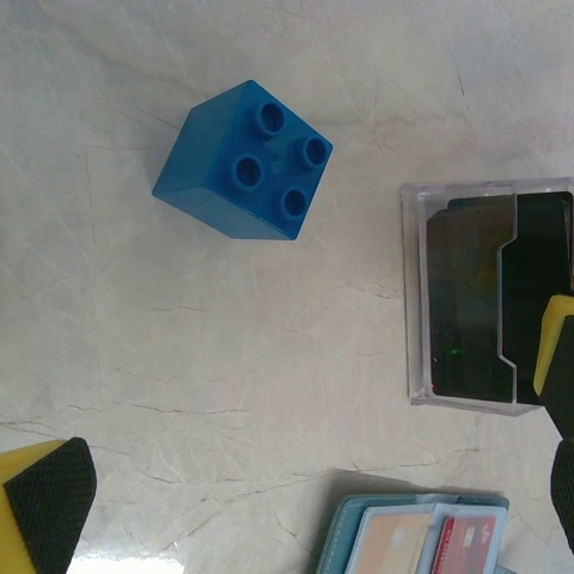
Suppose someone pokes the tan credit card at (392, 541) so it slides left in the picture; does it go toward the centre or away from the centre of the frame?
toward the centre

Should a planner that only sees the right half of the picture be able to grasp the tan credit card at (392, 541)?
yes

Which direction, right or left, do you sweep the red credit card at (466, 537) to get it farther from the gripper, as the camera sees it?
right

